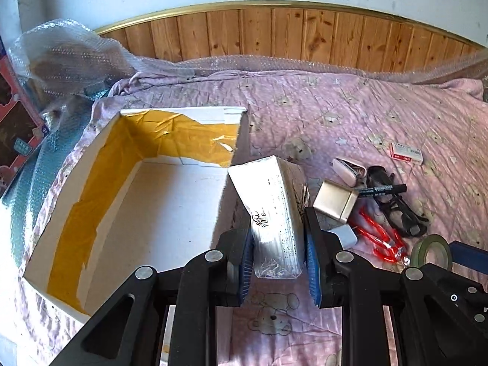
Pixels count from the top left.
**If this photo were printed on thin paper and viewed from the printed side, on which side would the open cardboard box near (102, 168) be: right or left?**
left

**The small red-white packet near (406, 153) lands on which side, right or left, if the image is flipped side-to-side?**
left

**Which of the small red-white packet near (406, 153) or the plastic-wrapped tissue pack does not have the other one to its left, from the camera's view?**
the plastic-wrapped tissue pack

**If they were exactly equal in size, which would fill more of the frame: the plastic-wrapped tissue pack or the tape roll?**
the plastic-wrapped tissue pack

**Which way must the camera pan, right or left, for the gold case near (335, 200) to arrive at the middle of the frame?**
right

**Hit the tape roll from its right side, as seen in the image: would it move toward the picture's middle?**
yes

